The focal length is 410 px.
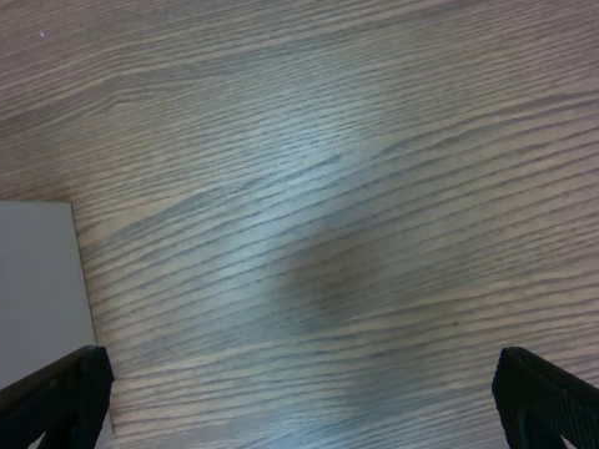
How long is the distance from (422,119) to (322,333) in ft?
0.573

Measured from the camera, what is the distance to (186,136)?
0.303 m

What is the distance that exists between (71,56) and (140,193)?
0.387 ft

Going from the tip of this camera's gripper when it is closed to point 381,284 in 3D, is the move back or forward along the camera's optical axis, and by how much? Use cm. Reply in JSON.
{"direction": "forward", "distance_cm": 20.6}

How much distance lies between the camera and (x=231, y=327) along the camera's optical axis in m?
0.306

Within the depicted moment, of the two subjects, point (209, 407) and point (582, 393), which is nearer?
point (582, 393)

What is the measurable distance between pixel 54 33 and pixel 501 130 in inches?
13.51

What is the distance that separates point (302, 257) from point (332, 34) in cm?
16.6

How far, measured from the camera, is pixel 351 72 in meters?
0.297

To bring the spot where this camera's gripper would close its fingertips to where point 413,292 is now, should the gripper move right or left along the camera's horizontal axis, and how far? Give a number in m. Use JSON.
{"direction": "right", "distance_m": 0.085}

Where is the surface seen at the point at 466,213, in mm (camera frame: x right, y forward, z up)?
(122, 296, 8)

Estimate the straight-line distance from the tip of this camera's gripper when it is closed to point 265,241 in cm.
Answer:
21.1

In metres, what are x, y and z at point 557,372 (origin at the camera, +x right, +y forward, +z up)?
(0.049, 0.076, -0.028)

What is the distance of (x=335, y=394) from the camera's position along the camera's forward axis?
304mm

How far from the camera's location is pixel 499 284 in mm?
297

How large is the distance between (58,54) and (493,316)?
0.383 metres

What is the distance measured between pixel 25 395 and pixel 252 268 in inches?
9.26

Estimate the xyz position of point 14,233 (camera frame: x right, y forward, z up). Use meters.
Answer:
(-0.174, 0.243, -0.006)

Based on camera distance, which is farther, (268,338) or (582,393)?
(268,338)

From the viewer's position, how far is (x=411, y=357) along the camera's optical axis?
301 millimetres

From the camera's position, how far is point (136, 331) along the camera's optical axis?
30.9cm

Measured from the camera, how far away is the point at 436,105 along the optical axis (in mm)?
295

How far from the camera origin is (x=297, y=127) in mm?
299

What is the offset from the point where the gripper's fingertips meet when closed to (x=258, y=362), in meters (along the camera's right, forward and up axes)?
(-0.030, 0.211, -0.070)
